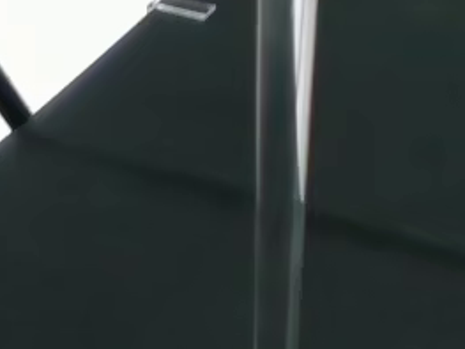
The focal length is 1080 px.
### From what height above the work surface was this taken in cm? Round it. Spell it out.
thirty-seven centimetres

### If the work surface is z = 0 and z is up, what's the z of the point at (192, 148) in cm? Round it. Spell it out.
zero centimetres

